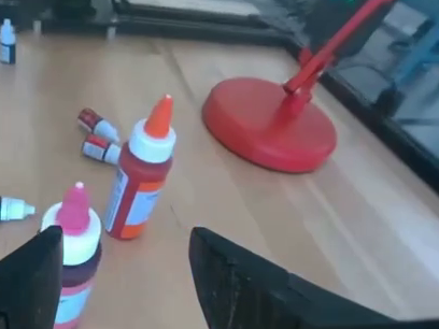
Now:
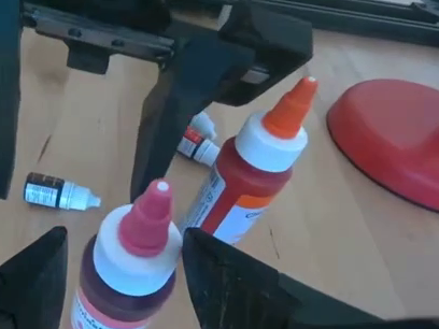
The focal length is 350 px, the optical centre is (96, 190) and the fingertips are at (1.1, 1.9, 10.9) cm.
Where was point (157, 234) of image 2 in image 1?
[81, 218]
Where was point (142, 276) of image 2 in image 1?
[76, 250]
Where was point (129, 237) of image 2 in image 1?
[63, 223]
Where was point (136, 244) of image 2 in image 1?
[68, 227]
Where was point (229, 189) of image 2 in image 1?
[131, 181]
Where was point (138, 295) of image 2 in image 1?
[75, 264]
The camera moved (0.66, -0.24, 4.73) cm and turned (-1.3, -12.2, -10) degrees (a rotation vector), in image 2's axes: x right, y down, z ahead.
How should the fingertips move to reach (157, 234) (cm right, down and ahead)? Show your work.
In image 1: (81, 218)
Lens distortion: small
Corrected for the turn = (81, 218) rotated by (1.3, 12.2, 10) degrees = (152, 214)
Parallax in y = 214 − 234 = -20 px
Pixels from centre = 214 − 190 = 24 px
Depth = (focal length × move down − pixels from centre × move ahead) ÷ parallax = (350 × (-0.24) − 24 × 4.73) ÷ (-20) = (-84 − 113.52) ÷ (-20) = -197.52 ÷ (-20) = 9.9 cm
Right of the camera = (x − centre x) × depth ÷ focal length = (157 − 96) × 9.9 ÷ 350 = 1.7 cm
Down from the camera = (y − centre y) × depth ÷ focal length = (234 − 190) × 9.9 ÷ 350 = 1.2 cm
Offset = (right, down, depth) − fingertips = (1.7, 1.2, 9.9) − (1.1, 1.9, 10.9) = (0.6, -0.7, -1.0) cm
Would the fingertips close on that exact spot? yes
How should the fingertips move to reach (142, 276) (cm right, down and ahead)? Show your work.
In image 1: (76, 250)
Lens distortion: small
Corrected for the turn = (76, 250) rotated by (1.3, 12.2, 10) degrees = (141, 244)
Parallax in y = 244 − 276 = -32 px
Pixels from centre = 244 − 190 = 54 px
Depth = (focal length × move down − pixels from centre × move ahead) ÷ parallax = (350 × (-0.24) − 54 × 4.73) ÷ (-32) = (-84 − 255.42) ÷ (-32) = -339.42 ÷ (-32) = 10.6 cm
Right of the camera = (x − centre x) × depth ÷ focal length = (142 − 96) × 10.6 ÷ 350 = 1.4 cm
Down from the camera = (y − centre y) × depth ÷ focal length = (276 − 190) × 10.6 ÷ 350 = 2.6 cm
Offset = (right, down, depth) − fingertips = (1.4, 2.6, 10.6) − (1.1, 1.9, 10.9) = (0.3, 0.7, -0.3) cm
Would the fingertips close on that exact spot? yes
